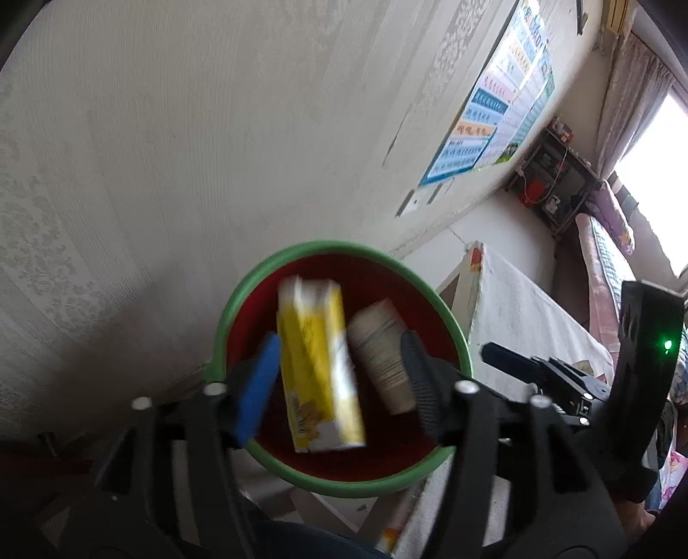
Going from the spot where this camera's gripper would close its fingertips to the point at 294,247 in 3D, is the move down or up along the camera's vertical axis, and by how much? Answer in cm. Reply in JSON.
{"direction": "up", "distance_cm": 5.7}

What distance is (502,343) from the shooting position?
30.8 centimetres

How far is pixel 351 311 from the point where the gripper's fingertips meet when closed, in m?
0.21

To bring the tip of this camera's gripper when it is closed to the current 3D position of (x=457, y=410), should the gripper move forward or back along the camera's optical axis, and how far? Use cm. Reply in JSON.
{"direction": "back", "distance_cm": 6.0}

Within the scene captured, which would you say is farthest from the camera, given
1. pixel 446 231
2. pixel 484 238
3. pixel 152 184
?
pixel 484 238

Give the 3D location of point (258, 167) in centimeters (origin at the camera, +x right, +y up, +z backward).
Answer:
(-8.5, 10.5, -24.7)

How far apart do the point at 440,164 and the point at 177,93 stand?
59.2 cm

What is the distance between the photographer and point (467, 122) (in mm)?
491

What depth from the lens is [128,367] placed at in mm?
301

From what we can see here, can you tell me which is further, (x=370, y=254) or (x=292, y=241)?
(x=292, y=241)

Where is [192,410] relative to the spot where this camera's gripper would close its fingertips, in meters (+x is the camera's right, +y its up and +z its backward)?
(-0.044, -0.007, 0.069)

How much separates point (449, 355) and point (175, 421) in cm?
25.7

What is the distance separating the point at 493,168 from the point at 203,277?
4.381ft

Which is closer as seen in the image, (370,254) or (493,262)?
(370,254)

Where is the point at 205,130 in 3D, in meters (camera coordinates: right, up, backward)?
(-0.112, 0.114, -0.174)

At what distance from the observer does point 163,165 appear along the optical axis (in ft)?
0.55

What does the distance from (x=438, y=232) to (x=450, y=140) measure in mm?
709

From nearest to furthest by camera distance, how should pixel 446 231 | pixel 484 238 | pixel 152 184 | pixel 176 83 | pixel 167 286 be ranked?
pixel 176 83 → pixel 152 184 → pixel 167 286 → pixel 446 231 → pixel 484 238

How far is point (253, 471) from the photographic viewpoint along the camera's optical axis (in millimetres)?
456

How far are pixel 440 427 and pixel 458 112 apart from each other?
552 millimetres

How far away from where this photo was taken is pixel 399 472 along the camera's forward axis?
0.15 meters

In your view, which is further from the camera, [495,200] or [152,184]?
[495,200]

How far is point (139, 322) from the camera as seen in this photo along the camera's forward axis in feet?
0.88

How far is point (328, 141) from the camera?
0.939 feet

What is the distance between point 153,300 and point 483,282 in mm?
461

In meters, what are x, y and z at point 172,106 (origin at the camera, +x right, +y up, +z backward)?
(-0.124, 0.120, -0.136)

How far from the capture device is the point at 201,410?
0.06m
